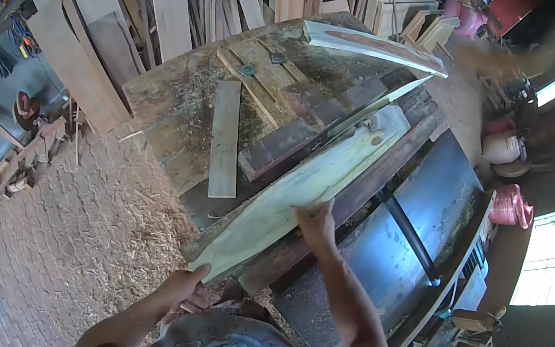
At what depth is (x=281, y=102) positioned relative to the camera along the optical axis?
673mm

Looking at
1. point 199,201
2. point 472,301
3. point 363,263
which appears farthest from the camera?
point 472,301

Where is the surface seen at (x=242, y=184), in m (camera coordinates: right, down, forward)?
(-0.087, 0.026, 0.594)

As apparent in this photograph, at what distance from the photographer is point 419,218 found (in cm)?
73.3

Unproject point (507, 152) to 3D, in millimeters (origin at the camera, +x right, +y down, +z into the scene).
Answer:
(2789, -297, 1922)

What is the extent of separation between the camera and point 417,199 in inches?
29.21

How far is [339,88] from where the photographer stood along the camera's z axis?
30.40 inches

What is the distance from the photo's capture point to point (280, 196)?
0.577 meters

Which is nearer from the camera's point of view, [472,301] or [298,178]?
[298,178]

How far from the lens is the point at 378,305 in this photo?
1.980 feet

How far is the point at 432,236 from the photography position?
72.0 centimetres

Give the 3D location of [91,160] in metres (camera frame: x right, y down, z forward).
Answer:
(-1.281, -0.103, 1.308)

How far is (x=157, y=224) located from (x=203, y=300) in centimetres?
94.8

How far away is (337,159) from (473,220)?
0.717 metres

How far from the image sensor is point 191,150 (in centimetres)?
59.7

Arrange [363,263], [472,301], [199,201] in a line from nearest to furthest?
[199,201]
[363,263]
[472,301]

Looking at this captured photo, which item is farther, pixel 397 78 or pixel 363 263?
pixel 397 78

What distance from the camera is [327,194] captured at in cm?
61.6

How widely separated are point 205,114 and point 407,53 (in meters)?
0.990

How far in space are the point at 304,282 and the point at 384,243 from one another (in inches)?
10.89

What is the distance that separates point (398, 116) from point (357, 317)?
0.658m

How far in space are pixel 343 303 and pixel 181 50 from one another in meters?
1.658

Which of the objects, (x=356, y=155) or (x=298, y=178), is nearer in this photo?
(x=298, y=178)
